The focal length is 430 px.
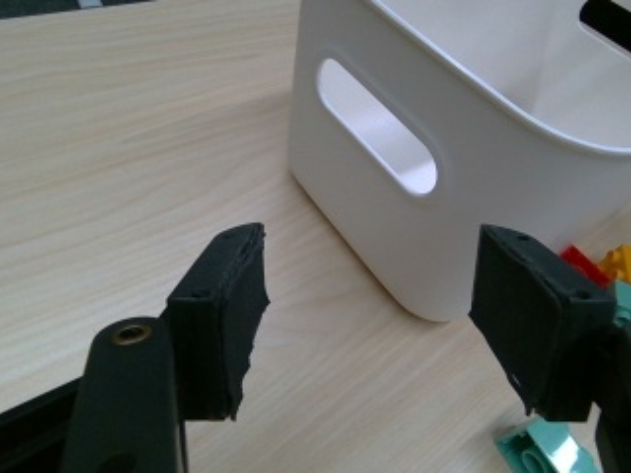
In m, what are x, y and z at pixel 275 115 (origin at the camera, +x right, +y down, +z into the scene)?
(-0.031, -0.096, 0.341)

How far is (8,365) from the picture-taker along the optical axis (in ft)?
0.677

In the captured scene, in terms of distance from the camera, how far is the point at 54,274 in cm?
23.6

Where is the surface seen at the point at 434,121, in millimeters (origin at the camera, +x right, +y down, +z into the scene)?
(46, -44, 161)

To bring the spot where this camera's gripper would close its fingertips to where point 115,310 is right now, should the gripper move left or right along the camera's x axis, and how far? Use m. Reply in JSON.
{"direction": "left", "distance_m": 0.120}

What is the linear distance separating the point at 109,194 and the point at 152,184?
2.6 cm

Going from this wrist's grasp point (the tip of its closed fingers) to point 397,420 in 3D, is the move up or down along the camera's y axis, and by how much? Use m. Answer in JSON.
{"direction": "down", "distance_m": 0.086}

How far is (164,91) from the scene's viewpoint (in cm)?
33.9

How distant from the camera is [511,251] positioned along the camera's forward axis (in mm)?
74

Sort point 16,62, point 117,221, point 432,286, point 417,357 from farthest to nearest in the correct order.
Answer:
point 16,62, point 117,221, point 417,357, point 432,286

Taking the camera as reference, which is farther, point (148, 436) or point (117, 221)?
point (117, 221)

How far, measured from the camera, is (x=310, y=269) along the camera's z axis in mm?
262

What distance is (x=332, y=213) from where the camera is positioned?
0.263 metres

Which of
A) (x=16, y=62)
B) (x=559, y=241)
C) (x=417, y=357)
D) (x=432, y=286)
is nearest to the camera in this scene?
(x=559, y=241)

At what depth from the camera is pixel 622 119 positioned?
320 mm

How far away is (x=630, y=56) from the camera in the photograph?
0.307m

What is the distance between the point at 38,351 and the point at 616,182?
26.1cm

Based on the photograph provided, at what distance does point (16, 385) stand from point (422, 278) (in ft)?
0.649

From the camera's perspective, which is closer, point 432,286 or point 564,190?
point 564,190

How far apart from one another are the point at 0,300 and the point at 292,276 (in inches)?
5.92

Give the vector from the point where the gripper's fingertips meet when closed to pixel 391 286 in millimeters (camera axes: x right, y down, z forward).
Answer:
(28, 21, 128)

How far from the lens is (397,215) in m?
0.206

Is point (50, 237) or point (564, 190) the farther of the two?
point (50, 237)

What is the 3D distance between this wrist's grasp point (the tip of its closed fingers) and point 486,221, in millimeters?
76

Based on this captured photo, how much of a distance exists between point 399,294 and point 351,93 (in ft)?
0.491

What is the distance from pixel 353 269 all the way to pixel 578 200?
0.141 m

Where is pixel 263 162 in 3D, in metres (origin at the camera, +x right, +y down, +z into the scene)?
(-0.037, -0.053, 0.309)
